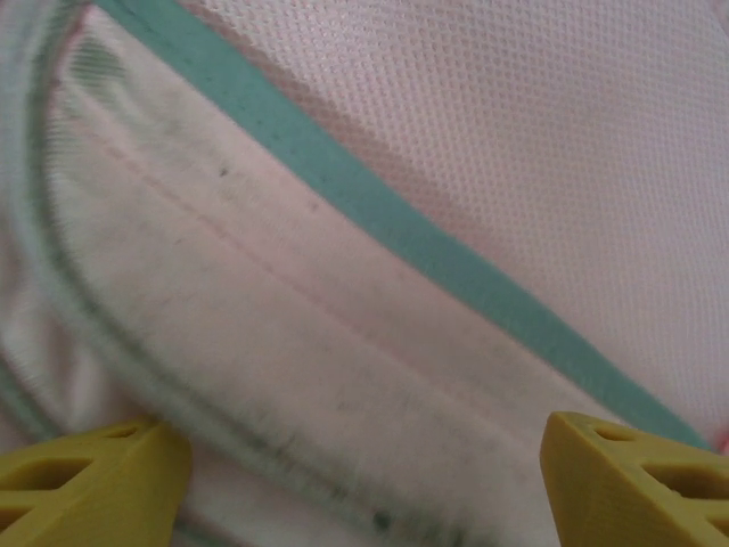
Question: how far is it pixel (476, 165) to pixel (306, 162)
I need it in centimeters. Roughly is fine. Digits only.
Answer: 4

Question: Pixel (539, 21) from pixel (590, 246), distance in centimeters? Roughly is fine. Digits only.
Answer: 6

Question: Q: distance between pixel (514, 402) and pixel (687, 246) in centimeters? Roughly is fine. Digits only.
Answer: 7

